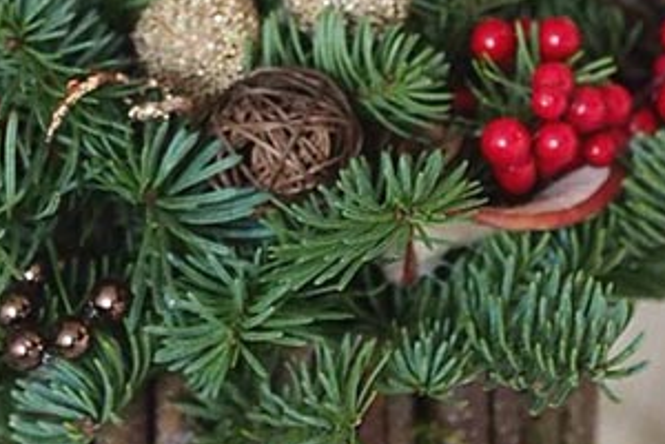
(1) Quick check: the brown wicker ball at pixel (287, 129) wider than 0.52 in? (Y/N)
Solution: Y
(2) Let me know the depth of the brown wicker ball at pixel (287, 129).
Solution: ~41 cm
